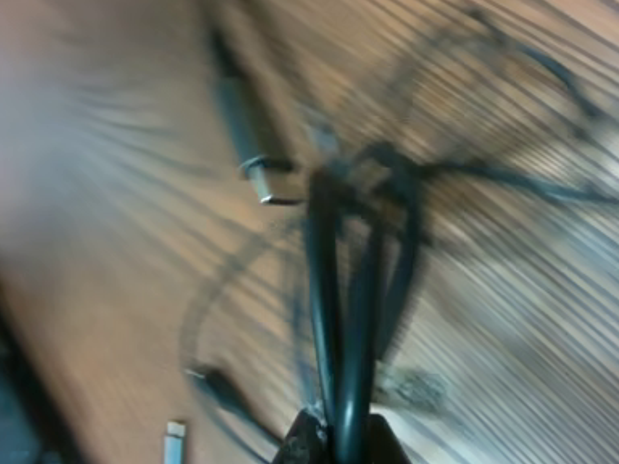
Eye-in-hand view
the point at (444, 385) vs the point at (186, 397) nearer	The point at (444, 385)
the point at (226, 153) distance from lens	29.1 centimetres
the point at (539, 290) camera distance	18.9 centimetres
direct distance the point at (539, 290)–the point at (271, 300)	13.0 centimetres
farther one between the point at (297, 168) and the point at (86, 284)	The point at (86, 284)
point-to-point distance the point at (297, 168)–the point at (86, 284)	18.4 centimetres
